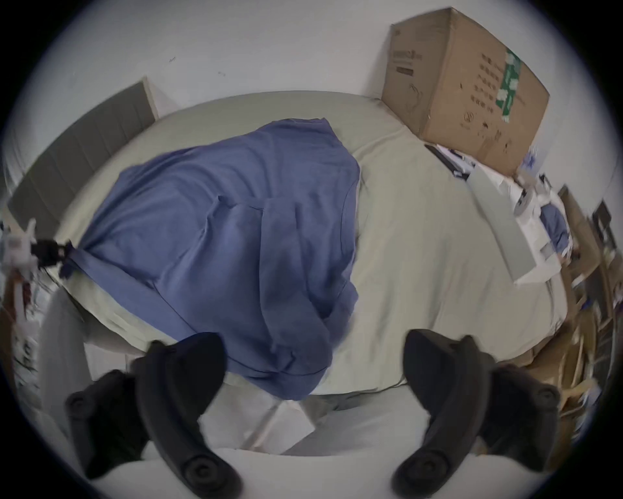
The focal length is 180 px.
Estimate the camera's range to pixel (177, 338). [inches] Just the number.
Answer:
5.7
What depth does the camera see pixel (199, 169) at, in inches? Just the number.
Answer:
11.1
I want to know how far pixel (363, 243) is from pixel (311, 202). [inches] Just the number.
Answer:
3.5
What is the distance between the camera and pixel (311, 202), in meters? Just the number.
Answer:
0.244
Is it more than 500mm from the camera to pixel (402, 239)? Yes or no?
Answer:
No.
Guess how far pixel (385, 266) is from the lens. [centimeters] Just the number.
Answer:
20.7
